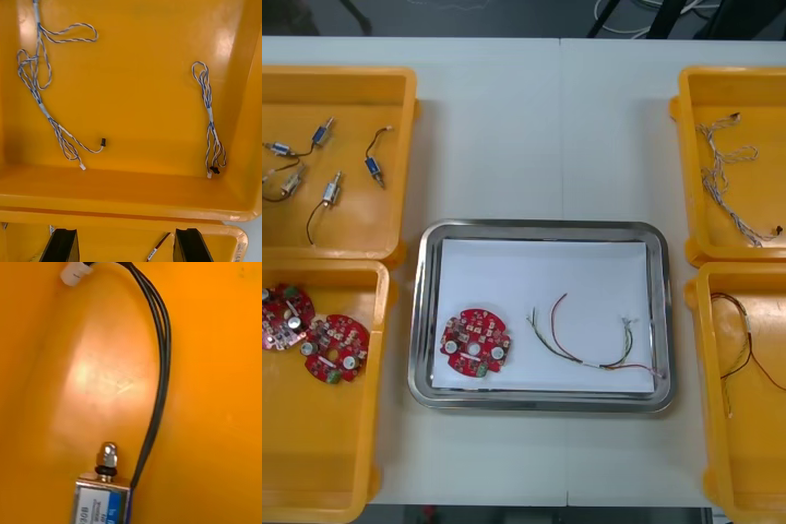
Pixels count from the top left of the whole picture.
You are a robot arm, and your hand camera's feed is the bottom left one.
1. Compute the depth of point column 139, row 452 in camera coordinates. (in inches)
4.3 in
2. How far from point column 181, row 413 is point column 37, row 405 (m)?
0.041 m
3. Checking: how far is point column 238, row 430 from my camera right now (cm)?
11.2 cm
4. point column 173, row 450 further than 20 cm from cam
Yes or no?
No
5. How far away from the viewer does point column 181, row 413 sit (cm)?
11.2 cm
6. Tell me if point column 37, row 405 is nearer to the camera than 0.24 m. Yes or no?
Yes
